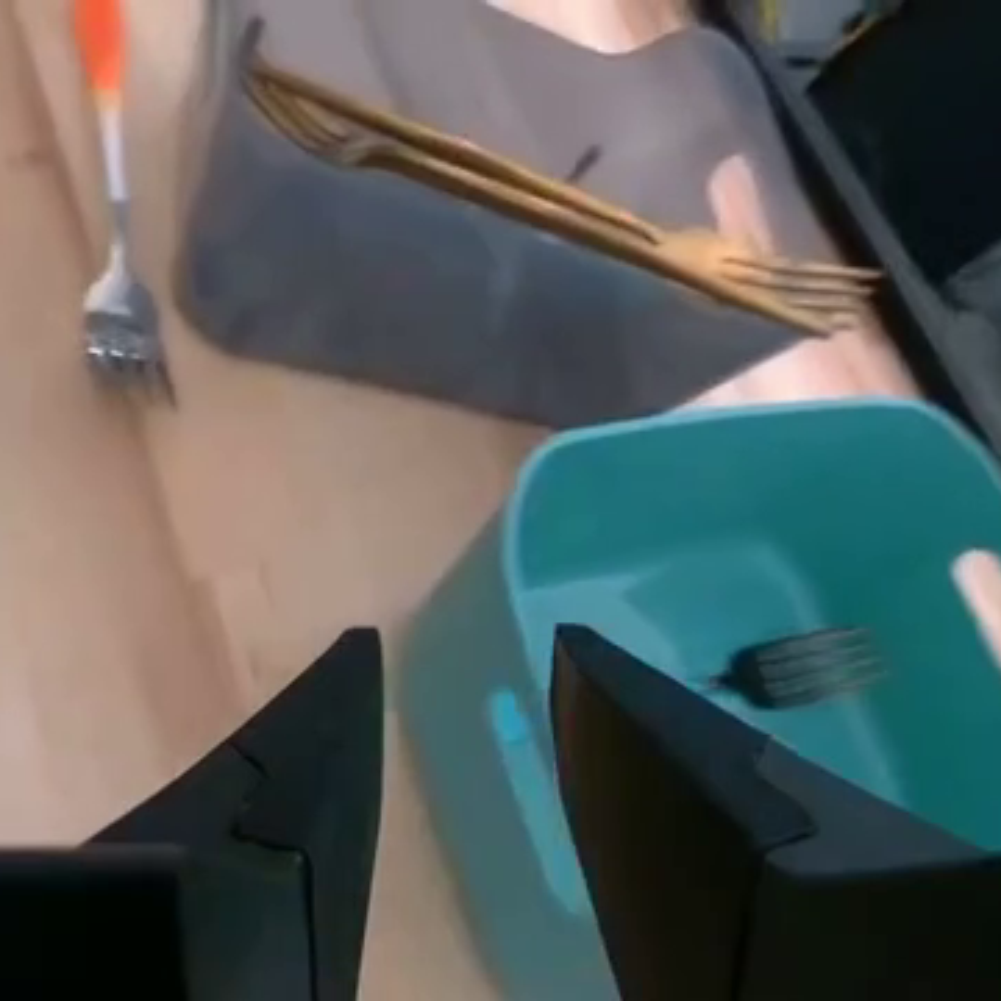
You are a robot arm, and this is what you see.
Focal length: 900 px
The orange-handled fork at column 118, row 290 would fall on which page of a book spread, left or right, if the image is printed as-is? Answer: Left
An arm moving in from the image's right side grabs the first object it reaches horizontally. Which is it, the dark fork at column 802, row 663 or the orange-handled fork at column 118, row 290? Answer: The dark fork
